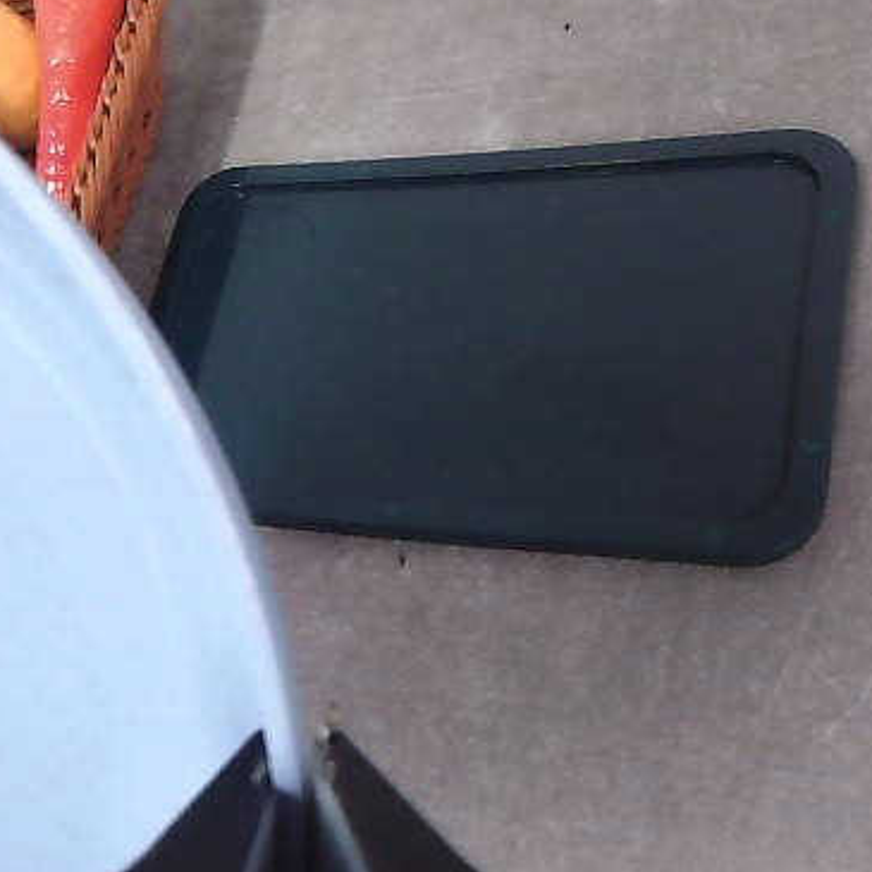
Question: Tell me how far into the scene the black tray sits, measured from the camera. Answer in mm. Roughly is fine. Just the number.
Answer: 395

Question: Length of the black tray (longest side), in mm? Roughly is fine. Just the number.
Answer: 269

